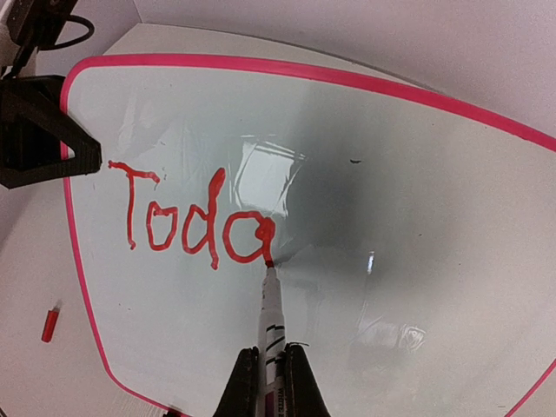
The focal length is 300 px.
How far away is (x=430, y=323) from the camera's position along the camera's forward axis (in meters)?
0.14

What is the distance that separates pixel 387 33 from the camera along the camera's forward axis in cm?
37.2

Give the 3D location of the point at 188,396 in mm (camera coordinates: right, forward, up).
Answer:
(-69, 208, -154)

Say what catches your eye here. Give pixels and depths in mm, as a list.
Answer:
- marker (271, 317): 109 mm

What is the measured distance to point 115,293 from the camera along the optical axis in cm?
18.1

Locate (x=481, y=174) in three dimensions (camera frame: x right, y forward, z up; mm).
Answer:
(90, 106, 15)

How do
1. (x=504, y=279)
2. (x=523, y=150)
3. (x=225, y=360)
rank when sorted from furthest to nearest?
(x=225, y=360) > (x=504, y=279) > (x=523, y=150)

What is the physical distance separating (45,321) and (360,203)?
1.229 ft

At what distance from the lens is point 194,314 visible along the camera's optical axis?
169mm

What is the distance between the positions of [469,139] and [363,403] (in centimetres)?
17.5

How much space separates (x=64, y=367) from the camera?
0.850 ft

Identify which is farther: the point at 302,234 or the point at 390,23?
the point at 390,23

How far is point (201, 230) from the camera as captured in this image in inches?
5.79

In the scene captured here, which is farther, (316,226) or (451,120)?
(316,226)

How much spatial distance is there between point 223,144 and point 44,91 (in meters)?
0.13

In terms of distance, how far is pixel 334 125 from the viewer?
11.5 centimetres

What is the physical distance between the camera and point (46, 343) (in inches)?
10.63

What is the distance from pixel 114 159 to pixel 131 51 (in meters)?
0.48
